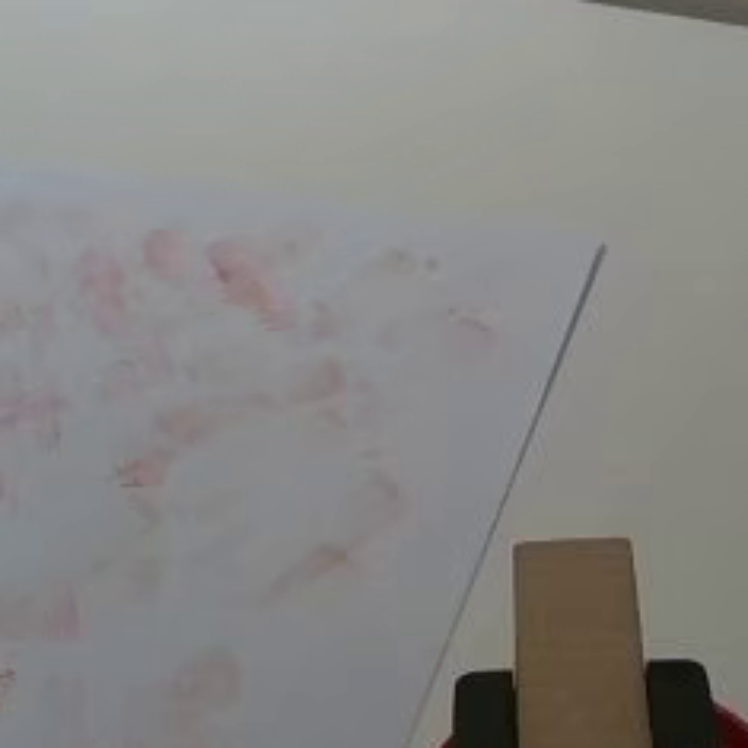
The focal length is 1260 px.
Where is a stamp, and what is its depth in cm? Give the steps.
Position in the image: (584, 670)
Edge pixels: (518, 733), (652, 729)
Size in the image = sqrt((652 - 518)**2 + (733 - 729)**2) = 134 px
True size ~ 1.7 cm
Depth = focal length * true size / size in the image = 1260 * 1.7 / 134 = 16.0 cm
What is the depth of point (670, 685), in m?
0.16
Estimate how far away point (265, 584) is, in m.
0.24
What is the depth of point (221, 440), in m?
0.27
